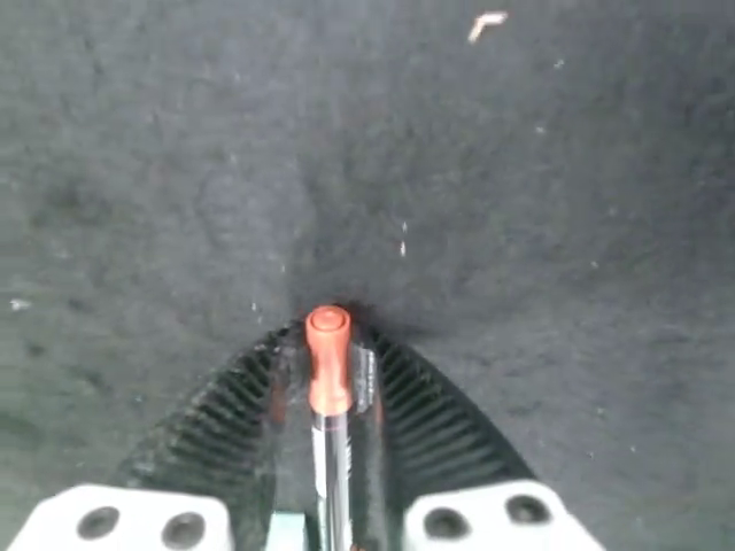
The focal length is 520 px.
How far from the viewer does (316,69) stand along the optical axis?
91mm

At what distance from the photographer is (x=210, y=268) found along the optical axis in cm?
11.6

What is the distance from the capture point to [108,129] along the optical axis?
99mm

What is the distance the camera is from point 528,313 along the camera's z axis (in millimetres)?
120

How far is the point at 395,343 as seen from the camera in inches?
4.71

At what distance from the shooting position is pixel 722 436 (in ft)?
0.462

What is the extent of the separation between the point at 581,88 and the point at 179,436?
0.304ft

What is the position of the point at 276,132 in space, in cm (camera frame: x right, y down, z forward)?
(-1.6, -2.6, 9.8)

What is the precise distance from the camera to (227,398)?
101 mm

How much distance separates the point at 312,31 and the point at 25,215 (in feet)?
0.238

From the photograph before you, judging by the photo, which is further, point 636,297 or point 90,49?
point 636,297

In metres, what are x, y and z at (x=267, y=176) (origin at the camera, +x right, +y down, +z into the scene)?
(-0.019, -0.018, 0.103)

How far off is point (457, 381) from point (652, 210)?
6.0 cm

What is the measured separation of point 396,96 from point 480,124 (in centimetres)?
1.6

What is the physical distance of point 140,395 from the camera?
0.141 m

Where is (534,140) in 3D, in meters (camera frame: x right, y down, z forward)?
(0.032, -0.024, 0.097)

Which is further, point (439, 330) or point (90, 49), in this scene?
point (439, 330)

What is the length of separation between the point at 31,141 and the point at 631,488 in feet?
0.585

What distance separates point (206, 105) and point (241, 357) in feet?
0.171

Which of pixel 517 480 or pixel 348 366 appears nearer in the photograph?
pixel 517 480

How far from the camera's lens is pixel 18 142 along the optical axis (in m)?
0.101
